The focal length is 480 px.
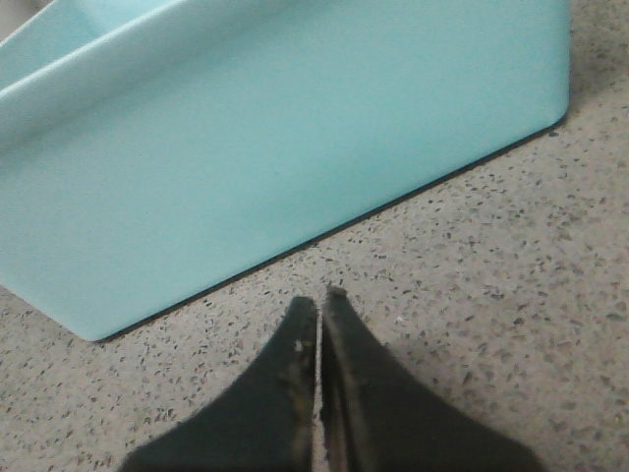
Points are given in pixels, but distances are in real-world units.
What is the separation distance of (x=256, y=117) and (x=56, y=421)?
13.5 cm

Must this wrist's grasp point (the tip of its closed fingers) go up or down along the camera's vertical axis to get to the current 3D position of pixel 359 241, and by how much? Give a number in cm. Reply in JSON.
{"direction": "up", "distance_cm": 2.3}

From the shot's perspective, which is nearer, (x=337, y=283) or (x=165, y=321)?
(x=337, y=283)

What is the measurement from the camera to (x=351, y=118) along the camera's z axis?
0.545ft

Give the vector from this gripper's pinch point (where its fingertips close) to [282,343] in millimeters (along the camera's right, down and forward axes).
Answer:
(-5, -10, -29)

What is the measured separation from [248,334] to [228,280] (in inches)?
1.27

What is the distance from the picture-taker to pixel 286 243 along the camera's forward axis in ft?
0.63

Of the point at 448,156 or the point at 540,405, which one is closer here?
the point at 540,405

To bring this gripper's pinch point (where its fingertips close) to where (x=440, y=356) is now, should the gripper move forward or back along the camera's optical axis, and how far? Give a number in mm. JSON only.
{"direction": "forward", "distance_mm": 24}

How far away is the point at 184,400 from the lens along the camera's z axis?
165 millimetres

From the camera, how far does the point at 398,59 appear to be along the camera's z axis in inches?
6.23

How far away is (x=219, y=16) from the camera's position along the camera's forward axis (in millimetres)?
134

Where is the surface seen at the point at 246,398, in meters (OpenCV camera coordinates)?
(-0.010, 0.026, 0.069)

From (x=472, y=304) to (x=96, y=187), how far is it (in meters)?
0.12

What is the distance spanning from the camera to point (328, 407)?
88 millimetres

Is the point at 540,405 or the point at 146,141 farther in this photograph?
the point at 146,141

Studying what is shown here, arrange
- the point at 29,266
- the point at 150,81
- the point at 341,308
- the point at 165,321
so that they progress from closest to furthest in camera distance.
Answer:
the point at 341,308 < the point at 150,81 < the point at 29,266 < the point at 165,321

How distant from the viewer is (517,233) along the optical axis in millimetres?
160

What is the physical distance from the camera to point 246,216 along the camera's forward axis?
17.9 centimetres

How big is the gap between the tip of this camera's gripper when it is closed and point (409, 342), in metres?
0.04

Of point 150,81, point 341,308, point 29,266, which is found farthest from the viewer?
point 29,266

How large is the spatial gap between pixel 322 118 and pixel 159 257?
0.08m

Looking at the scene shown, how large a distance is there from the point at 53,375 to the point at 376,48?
0.590 feet

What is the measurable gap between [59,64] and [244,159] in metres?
0.06

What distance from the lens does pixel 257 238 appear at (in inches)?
7.33

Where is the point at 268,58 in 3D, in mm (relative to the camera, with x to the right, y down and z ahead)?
(-14, -47, 145)

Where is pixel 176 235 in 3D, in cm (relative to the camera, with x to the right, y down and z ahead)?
(-5.0, 0.7, 17.6)
